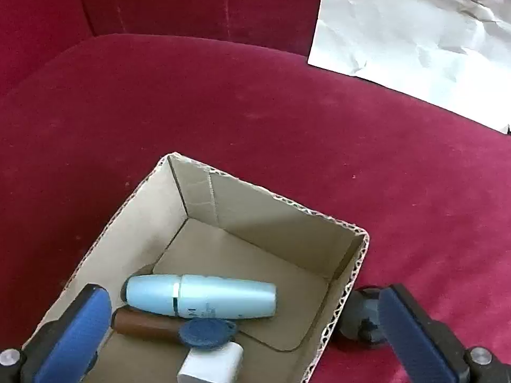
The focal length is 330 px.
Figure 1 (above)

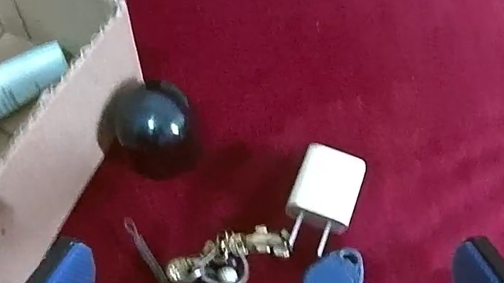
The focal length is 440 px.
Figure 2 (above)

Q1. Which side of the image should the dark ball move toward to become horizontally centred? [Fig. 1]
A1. left

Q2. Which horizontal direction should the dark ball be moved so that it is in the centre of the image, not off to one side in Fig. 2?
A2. right

